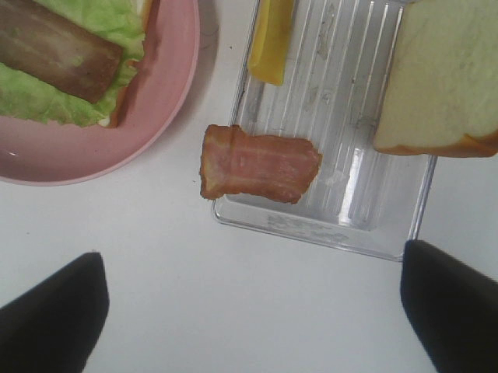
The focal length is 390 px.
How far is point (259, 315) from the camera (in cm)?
30.9
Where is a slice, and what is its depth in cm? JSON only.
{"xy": [440, 110], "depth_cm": 21.3}
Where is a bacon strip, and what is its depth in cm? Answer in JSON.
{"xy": [274, 167], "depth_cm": 27.8}
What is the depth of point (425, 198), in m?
0.308
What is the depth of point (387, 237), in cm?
30.9
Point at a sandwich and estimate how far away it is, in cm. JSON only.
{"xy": [71, 54], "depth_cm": 25.5}
